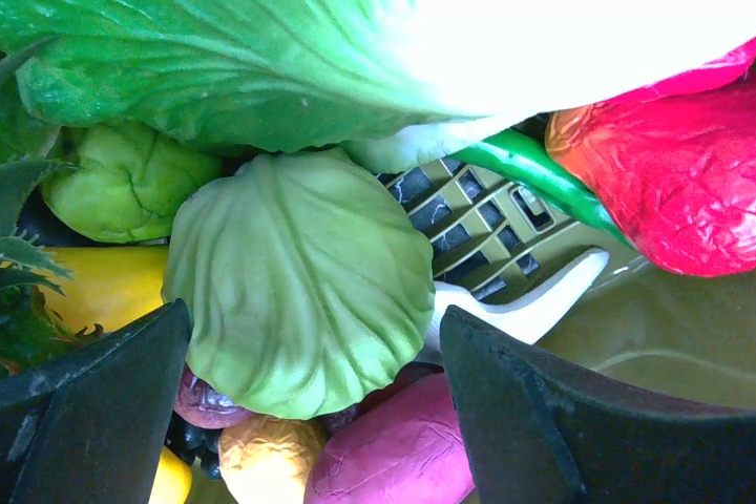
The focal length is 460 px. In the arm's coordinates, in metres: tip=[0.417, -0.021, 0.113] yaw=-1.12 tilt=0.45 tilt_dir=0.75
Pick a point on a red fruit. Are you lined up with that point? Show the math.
Red fruit: pixel (690, 179)
Where the gripper would land: (312, 313)
Gap right in the picture ≈ 0.106 m
Gap up in the picture ≈ 0.047 m
Picture right, in the arm's axes = (cos(yaw), sin(yaw)) = (cos(-1.12), sin(-1.12)) = (0.436, -0.900)
Picture up, in the arm's axes = (-sin(yaw), cos(yaw)) = (0.900, 0.436)
Move = gap right × picture right + gap up × picture up = 0.106 × (0.436, -0.900) + 0.047 × (0.900, 0.436) = (0.089, -0.075) m
New position = tip + move = (0.417, -0.021) + (0.089, -0.075) = (0.506, -0.096) m
Distance to move = √(0.089² + (-0.075)²) = 0.116 m
Lined up (within 0.02 m)? 0.116 ≥ 0.02, so no
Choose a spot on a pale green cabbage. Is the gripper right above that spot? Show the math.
Pale green cabbage: pixel (301, 284)
Where the gripper would land: (312, 313)
Gap right in the picture ≈ -0.002 m
Gap up in the picture ≈ 0.015 m
Picture right, in the arm's axes = (cos(yaw), sin(yaw)) = (cos(-1.12), sin(-1.12)) = (0.436, -0.900)
Picture up, in the arm's axes = (-sin(yaw), cos(yaw)) = (0.900, 0.436)
Move = gap right × picture right + gap up × picture up = -0.002 × (0.436, -0.900) + 0.015 × (0.900, 0.436) = (0.013, 0.008) m
New position = tip + move = (0.417, -0.021) + (0.013, 0.008) = (0.430, -0.013) m
Distance to move = √(0.013² + 0.008²) = 0.015 m
Lined up (within 0.02 m)? 0.015 < 0.02, so yes
